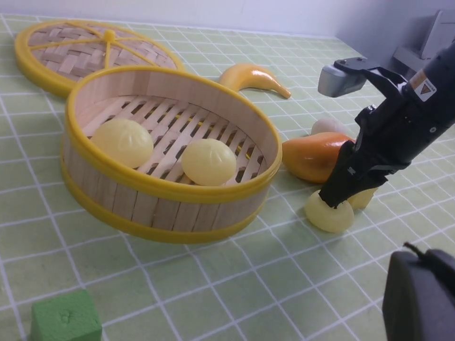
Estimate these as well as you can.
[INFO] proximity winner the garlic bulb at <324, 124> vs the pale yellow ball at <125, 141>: the pale yellow ball
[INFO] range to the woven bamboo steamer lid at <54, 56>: 531 mm
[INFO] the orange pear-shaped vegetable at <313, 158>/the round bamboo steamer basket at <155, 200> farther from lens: the orange pear-shaped vegetable
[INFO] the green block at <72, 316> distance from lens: 277 mm
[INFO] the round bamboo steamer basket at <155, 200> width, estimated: 195 mm
